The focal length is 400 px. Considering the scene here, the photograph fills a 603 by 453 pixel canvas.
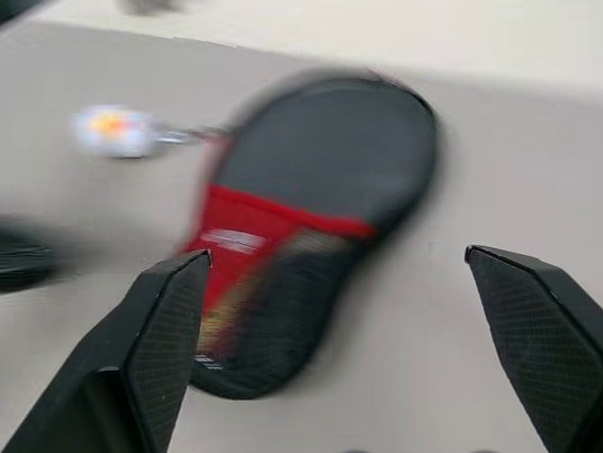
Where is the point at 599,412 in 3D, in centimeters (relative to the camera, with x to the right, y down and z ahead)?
(4.7, 2.9, 6.2)

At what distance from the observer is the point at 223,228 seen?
28.3cm

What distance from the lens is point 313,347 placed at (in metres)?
0.231

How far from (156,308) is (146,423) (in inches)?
0.74

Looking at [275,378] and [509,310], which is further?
[275,378]

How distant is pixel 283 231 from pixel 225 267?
4.7 centimetres

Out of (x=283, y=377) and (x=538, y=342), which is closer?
(x=538, y=342)

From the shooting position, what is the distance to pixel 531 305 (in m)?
0.078

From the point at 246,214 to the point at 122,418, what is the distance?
231 millimetres

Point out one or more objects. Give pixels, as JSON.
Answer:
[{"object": "case", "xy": [310, 215]}]

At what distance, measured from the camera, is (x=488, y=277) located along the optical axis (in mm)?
97

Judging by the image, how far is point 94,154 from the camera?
366 mm

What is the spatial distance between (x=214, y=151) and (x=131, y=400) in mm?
308

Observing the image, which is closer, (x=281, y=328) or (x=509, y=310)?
(x=509, y=310)

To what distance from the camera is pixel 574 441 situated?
2.61 inches

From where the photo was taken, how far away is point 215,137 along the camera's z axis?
1.179 feet

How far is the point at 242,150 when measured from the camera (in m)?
0.334

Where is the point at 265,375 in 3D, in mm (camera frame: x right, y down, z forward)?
(-20, 83, 220)
